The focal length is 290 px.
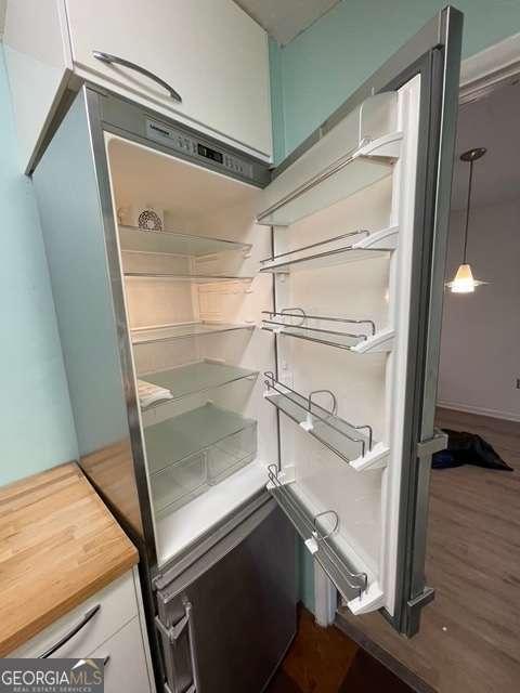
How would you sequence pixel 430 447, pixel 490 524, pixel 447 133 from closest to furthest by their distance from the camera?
pixel 447 133, pixel 430 447, pixel 490 524

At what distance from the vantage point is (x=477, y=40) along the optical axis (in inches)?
27.8

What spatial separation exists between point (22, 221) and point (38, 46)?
0.51 m

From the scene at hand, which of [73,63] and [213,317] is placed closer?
[73,63]

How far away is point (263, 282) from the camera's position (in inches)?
45.8

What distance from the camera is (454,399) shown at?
4.34 metres

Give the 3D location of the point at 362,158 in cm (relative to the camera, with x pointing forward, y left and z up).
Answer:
(53, -19, 34)

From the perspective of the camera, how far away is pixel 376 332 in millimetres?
609

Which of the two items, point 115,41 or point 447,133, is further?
point 115,41

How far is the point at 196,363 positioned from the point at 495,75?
1.48 meters

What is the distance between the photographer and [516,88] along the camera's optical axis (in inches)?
60.1

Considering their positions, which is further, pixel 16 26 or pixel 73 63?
pixel 16 26

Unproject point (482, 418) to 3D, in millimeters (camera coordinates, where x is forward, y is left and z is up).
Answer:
(3914, -3011, -975)

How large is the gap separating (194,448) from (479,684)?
151 cm

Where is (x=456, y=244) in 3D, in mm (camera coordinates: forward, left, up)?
(4211, -2861, 1490)

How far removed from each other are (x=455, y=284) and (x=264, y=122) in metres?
2.45

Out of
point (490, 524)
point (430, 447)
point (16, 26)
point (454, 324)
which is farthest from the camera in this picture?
point (454, 324)

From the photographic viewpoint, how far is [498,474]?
255 centimetres

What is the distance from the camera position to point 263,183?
1.03m

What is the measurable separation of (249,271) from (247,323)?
0.22 meters

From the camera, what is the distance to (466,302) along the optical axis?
4.20m

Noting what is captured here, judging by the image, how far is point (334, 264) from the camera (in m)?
0.84

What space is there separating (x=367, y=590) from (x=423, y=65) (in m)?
1.04
